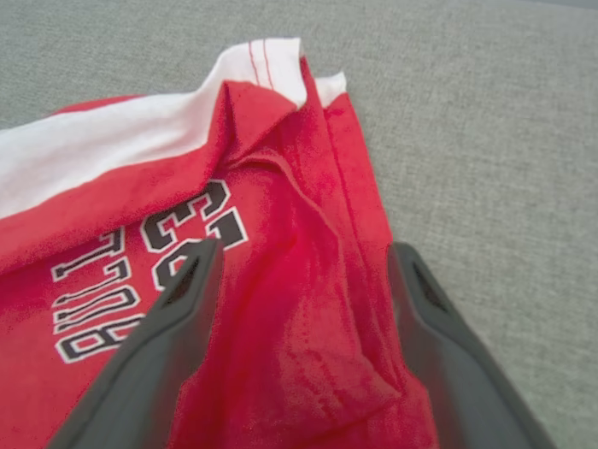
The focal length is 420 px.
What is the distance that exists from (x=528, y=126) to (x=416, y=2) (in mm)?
80

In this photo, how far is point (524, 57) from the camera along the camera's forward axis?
159 mm

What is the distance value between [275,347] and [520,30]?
0.520 ft

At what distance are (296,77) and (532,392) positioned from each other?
0.12 metres

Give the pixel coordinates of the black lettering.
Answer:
(164, 272)

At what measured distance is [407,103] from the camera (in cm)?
15.2

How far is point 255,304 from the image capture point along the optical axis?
0.387 feet

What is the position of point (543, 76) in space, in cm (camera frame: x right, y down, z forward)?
(9.1, -5.5, 15.3)

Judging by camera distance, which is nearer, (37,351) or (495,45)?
(37,351)

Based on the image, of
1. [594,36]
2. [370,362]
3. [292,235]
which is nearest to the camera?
[370,362]

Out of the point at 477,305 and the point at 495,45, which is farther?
the point at 495,45

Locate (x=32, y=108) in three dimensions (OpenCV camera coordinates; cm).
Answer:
(-10.9, -4.8, 17.2)

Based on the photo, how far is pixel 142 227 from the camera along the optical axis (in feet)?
0.44

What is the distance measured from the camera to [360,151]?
13.9 centimetres

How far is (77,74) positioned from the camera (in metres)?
0.18

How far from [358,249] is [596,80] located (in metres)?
0.11

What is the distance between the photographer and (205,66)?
17.0cm

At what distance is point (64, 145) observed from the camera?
0.13 metres
